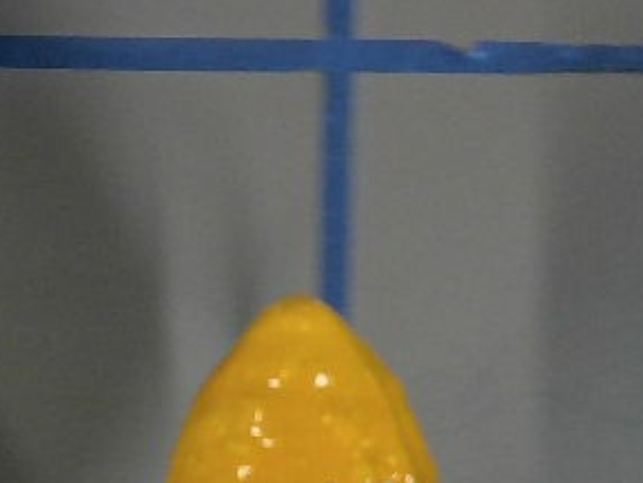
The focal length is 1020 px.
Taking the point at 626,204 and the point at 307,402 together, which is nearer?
the point at 307,402

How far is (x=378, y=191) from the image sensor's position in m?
0.327

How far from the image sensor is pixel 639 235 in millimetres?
332

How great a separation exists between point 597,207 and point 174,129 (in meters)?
0.134

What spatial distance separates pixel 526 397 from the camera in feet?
1.085

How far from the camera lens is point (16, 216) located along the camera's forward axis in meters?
0.321

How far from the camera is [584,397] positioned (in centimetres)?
33.2

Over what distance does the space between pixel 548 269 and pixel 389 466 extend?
212 millimetres

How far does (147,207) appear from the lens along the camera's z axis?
0.323 meters

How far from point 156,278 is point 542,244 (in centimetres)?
12.2

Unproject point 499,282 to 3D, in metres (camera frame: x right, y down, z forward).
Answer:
(0.056, 0.013, 0.330)

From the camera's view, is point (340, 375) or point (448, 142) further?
point (448, 142)

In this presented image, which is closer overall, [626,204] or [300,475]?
[300,475]

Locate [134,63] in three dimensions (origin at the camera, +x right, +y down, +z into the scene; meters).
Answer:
(-0.058, -0.055, 0.322)

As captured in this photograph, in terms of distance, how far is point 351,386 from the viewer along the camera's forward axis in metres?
0.133

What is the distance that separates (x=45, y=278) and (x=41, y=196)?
0.026 metres

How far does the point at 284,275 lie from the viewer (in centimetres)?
32.5

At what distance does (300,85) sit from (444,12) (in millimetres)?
49

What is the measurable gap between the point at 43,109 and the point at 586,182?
0.561 ft

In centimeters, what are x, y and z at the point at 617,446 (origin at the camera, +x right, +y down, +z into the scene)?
(9.4, 6.6, 33.3)

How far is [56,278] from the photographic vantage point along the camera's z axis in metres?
0.322
